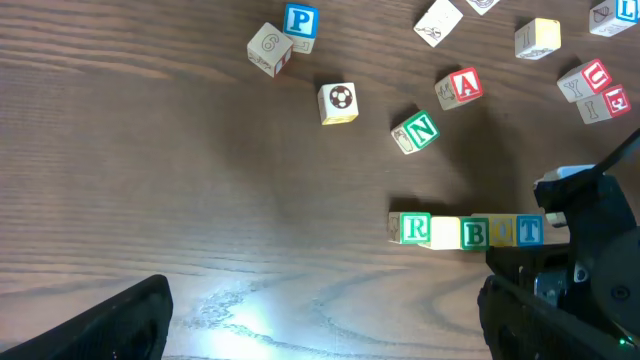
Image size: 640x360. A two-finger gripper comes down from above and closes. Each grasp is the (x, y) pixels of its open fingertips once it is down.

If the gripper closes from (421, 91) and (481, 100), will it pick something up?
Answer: Yes

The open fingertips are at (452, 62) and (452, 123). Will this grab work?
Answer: Yes

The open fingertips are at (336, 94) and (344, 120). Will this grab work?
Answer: No

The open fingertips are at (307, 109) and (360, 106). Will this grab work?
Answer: Yes

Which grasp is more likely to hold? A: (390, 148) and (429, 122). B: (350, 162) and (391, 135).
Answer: A

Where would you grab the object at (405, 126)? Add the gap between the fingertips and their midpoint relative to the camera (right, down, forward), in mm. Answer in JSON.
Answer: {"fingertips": [[381, 150], [435, 116]], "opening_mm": 69, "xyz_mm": [87, -48, 328]}

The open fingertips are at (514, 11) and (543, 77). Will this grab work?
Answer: Yes

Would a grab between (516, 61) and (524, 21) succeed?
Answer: Yes

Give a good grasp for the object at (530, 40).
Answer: [[521, 17], [536, 70]]

